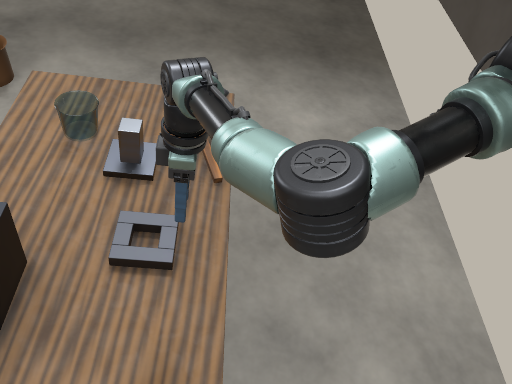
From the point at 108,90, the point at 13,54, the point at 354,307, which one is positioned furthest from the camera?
the point at 13,54

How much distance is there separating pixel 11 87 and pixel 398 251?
2.130m

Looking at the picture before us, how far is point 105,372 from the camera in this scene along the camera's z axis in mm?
846

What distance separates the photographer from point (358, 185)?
0.378 m

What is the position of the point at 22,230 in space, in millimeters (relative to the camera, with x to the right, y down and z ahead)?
(-497, 82, 1026)

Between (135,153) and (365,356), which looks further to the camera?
(365,356)

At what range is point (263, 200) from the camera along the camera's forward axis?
1.441 ft

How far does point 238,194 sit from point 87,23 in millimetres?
1716

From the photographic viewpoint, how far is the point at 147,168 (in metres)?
1.179

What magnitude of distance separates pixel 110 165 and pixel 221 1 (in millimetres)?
2774

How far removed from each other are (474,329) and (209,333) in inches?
55.30

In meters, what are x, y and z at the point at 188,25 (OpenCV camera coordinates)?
(-0.458, -1.129, 3.270)

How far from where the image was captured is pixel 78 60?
2.804 meters

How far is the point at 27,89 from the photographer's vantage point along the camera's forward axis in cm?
135.5

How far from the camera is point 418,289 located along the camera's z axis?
201.2 cm

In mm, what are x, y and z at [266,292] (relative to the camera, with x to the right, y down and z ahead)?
(41, 395, 1897)

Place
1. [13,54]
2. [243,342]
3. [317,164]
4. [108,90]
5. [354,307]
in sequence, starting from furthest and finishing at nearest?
[13,54]
[354,307]
[243,342]
[108,90]
[317,164]

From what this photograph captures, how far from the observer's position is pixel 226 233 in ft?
3.606

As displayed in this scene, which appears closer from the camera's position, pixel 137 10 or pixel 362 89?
pixel 362 89

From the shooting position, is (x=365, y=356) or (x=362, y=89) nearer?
(x=365, y=356)

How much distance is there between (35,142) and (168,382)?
28.00 inches

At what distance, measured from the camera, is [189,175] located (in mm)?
708

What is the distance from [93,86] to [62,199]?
0.448 m
